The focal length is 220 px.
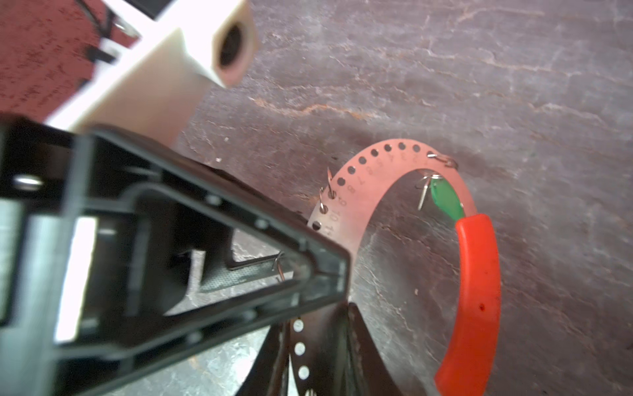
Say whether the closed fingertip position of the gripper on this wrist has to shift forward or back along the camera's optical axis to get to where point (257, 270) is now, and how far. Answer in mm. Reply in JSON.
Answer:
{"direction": "forward", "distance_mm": 34}

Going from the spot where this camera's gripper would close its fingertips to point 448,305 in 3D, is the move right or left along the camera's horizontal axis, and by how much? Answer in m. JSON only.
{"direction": "right", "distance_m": 0.095}

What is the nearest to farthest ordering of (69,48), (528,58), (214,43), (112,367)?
(112,367)
(214,43)
(528,58)
(69,48)

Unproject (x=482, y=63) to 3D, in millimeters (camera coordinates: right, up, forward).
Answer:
(170, 120, 222)

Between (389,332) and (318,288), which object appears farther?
(389,332)

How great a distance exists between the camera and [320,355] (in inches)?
3.10

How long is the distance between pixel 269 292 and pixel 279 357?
1.7cm

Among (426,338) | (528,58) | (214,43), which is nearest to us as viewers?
(214,43)

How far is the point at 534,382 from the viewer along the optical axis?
12.8cm

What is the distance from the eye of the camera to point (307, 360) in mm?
78

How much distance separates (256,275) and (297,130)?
17.5 cm

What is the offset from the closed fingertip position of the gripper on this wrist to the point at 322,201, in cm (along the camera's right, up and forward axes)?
(0.6, 4.6, 1.1)

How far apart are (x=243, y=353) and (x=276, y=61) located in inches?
13.27

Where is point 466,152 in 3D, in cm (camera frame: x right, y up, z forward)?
(13.2, 3.2, 19.2)

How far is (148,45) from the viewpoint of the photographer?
8.4 centimetres

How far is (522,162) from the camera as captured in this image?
0.18 metres

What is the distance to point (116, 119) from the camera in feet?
0.28

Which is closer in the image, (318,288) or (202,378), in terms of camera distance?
(318,288)

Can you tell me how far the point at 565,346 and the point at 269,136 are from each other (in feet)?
0.94

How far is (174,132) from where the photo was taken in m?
0.12

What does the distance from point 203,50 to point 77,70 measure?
1.514ft

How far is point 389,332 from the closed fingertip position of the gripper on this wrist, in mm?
95

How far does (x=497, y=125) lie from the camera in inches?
7.60

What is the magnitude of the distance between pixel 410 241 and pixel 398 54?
8.17 inches

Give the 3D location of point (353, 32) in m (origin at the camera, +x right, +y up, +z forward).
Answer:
(0.055, 0.202, 0.300)

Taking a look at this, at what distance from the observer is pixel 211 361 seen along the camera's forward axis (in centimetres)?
18.6

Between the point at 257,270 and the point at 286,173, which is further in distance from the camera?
the point at 286,173
